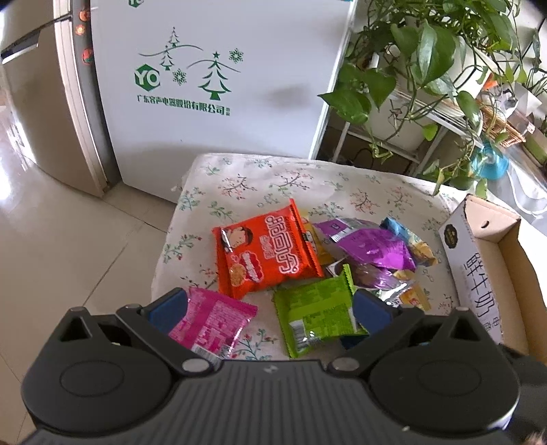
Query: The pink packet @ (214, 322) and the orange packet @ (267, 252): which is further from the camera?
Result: the orange packet
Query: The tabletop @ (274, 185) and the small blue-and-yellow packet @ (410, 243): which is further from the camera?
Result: the tabletop
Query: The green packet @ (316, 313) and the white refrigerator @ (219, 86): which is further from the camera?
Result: the white refrigerator
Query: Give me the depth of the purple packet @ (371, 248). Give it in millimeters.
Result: 233 mm
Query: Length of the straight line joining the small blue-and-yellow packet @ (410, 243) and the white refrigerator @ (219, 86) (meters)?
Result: 0.373 m
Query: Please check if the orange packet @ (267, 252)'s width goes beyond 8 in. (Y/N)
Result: N
